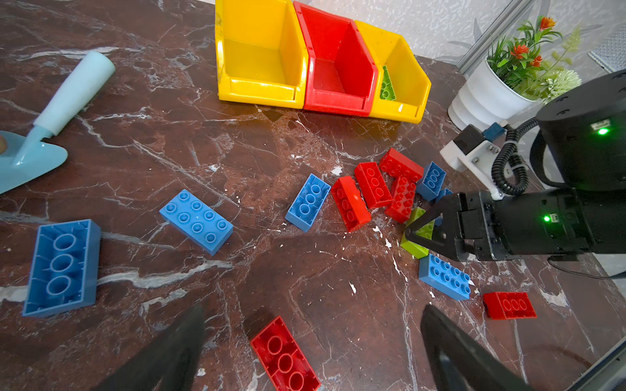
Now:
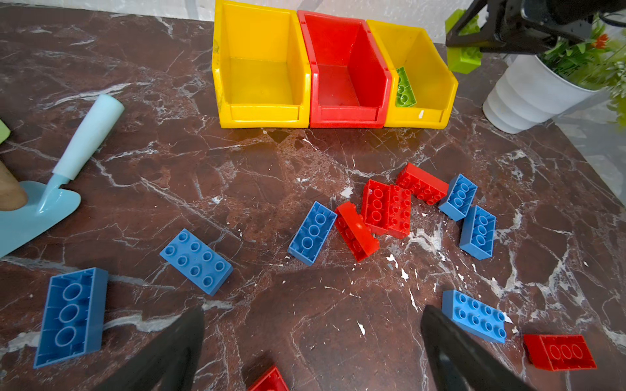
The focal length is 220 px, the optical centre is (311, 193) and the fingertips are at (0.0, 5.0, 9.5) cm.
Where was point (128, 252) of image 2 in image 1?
[122, 211]
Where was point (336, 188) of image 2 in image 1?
[327, 167]
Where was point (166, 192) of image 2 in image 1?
[160, 156]
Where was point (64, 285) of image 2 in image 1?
[54, 236]
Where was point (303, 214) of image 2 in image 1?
[298, 186]
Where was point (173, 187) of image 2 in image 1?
[168, 152]
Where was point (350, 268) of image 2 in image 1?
[341, 236]
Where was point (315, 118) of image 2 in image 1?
[310, 100]
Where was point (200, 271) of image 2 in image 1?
[202, 228]
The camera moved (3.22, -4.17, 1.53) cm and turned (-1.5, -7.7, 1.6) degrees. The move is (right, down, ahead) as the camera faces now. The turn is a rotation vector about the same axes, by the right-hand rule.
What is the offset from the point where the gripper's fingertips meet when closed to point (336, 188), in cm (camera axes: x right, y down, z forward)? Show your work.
Match in image 1: (327, 167)
Lens distortion: small
Without the rotation = (327, 167) rotated by (1.5, 7.7, -1.6) degrees = (356, 160)
Disparity in y = 160 - 188 = -28 px
Pixels from centre = 160 - 193 = -33 px
Depth = (focal length * move down - pixels from centre * move ahead) / disparity = (220 * (-4.17) - (-33) * 1.53) / (-28) = (-917.4 - (-50.49)) / (-28) = -866.91 / (-28) = 31.0 cm
Right of the camera = (x - centre x) * depth / focal length = (336 - 311) * 31.0 / 220 = 3.5 cm
Down from the camera = (y - centre y) * depth / focal length = (188 - 193) * 31.0 / 220 = -0.7 cm
Offset = (right, down, depth) - fingertips = (3.5, -0.7, 31.0) - (0.0, 5.0, 9.5) = (3.5, -5.7, 21.5) cm
Between the fingers? no
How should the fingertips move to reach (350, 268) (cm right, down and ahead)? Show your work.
Match in image 1: (341, 236)
Lens distortion: small
Without the rotation = (341, 236) rotated by (1.5, 7.7, -1.6) degrees = (373, 230)
Disparity in y = 230 - 268 = -38 px
Pixels from centre = 230 - 193 = 37 px
Depth = (focal length * move down - pixels from centre * move ahead) / disparity = (220 * (-4.17) - 37 * 1.53) / (-38) = (-917.4 - 56.61) / (-38) = -974.01 / (-38) = 25.6 cm
Right of the camera ≈ 4.5 cm
Down from the camera ≈ 8.2 cm
Offset = (right, down, depth) - fingertips = (4.5, 8.2, 25.6) - (0.0, 5.0, 9.5) = (4.5, 3.2, 16.1) cm
Between the fingers? no
